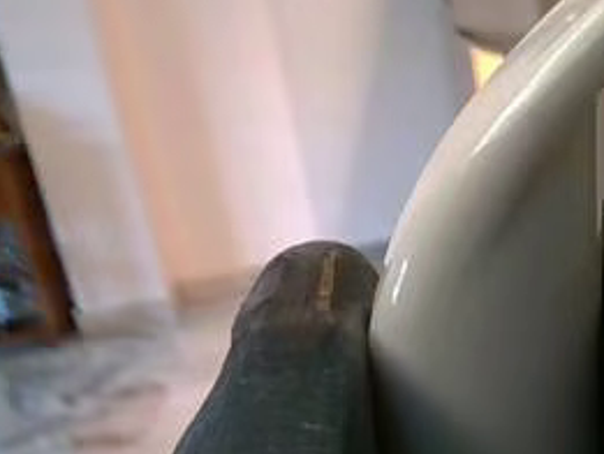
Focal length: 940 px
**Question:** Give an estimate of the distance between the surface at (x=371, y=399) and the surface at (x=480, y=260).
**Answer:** 1.4 cm

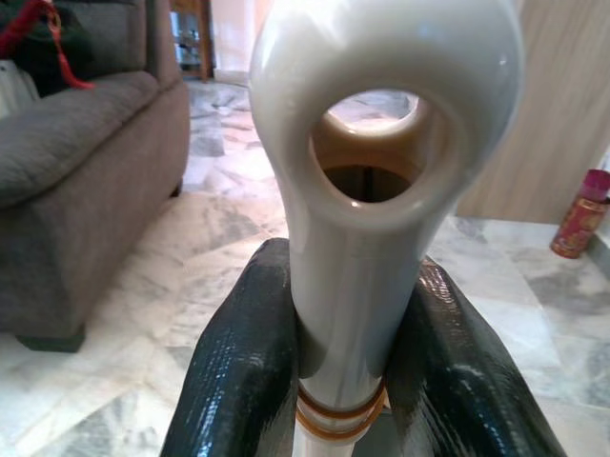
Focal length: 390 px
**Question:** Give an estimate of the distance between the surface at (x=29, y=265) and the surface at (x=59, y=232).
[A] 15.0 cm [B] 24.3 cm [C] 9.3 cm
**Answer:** [C]

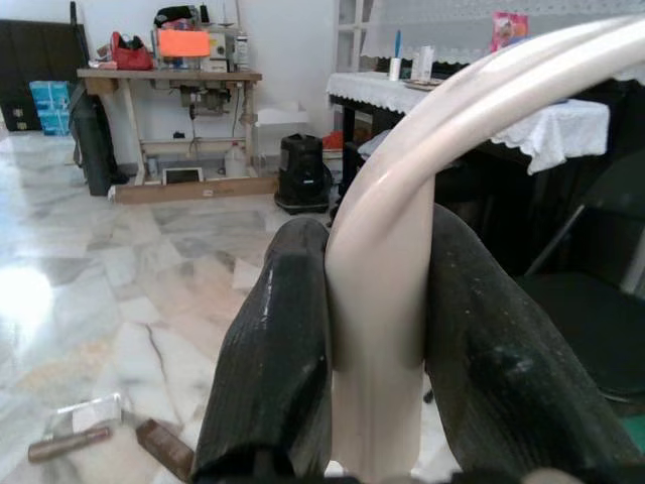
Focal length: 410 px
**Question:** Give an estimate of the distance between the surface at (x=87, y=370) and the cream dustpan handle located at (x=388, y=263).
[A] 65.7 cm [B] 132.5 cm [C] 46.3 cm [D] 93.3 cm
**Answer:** [B]

